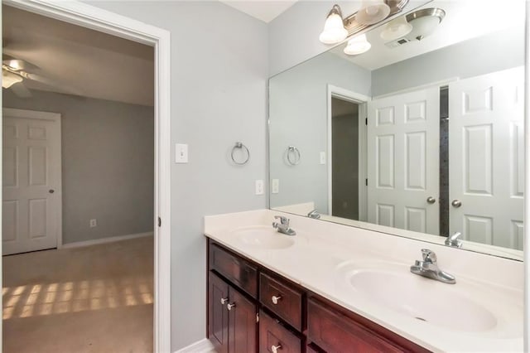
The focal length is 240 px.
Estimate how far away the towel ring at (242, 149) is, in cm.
179.3
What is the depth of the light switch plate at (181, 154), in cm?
152.1
